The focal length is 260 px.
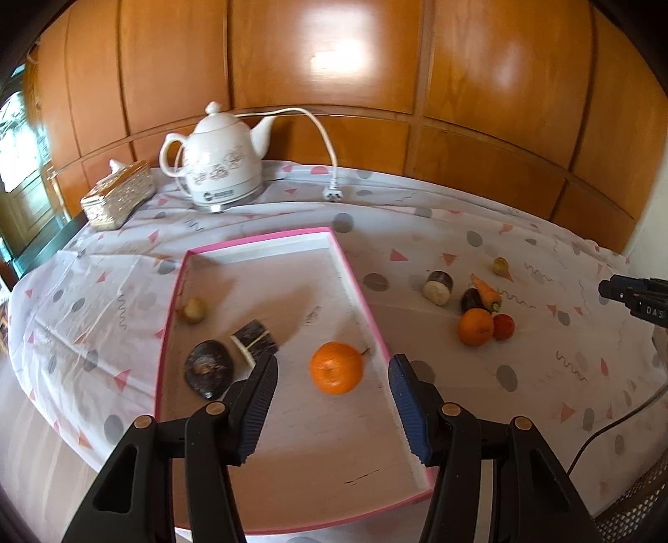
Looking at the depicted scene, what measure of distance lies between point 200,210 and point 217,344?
334 millimetres

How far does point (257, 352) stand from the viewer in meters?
0.192

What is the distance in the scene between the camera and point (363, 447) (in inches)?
6.55

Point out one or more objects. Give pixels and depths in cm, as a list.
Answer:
- patterned cloth (542, 355): 22.7 cm
- pink-rimmed tray (354, 290): 24.6 cm
- tomato (504, 326): 23.6 cm
- carrot (486, 292): 24.6 cm
- pink tray (364, 311): 22.5 cm
- white kettle (221, 163): 35.6 cm

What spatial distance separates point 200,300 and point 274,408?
131 millimetres

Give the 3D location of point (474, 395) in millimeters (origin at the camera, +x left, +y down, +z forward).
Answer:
(-131, 97, 197)

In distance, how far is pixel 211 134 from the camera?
0.335 meters

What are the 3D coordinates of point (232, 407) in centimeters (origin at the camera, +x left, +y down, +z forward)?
(3.3, 3.9, 7.5)

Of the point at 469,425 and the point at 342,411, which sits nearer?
the point at 469,425

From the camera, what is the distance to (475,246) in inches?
14.47

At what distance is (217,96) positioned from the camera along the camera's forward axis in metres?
0.399

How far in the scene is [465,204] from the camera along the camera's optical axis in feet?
1.428

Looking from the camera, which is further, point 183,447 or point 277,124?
point 277,124

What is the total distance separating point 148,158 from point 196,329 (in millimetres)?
640

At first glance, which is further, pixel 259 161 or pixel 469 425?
pixel 259 161

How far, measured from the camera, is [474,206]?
0.434 m

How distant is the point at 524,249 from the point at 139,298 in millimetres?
613

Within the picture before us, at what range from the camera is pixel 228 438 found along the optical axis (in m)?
0.064
